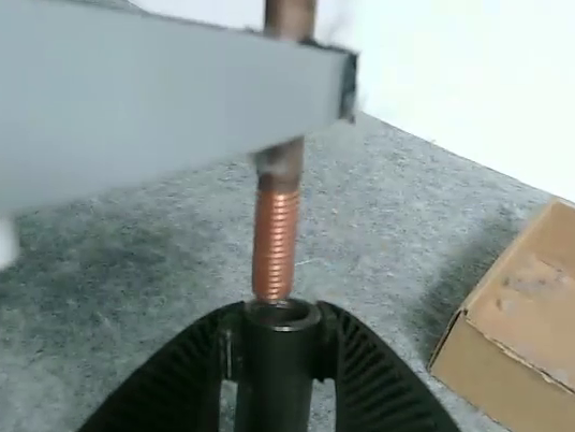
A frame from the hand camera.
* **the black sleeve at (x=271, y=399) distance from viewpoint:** 111 mm
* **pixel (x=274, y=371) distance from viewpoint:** 108 mm
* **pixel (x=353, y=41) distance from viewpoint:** 505 mm
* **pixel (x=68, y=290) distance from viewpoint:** 269 mm
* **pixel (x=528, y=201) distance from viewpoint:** 421 mm
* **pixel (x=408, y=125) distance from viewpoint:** 503 mm
